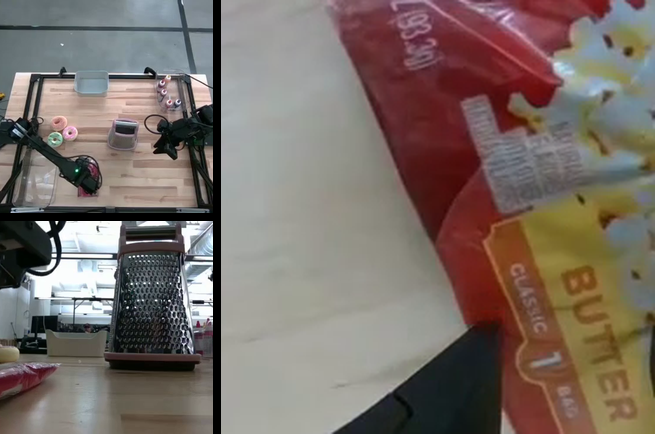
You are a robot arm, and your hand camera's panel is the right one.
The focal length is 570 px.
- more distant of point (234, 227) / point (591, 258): point (234, 227)
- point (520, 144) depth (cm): 9
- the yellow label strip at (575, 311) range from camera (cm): 10
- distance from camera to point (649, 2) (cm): 8
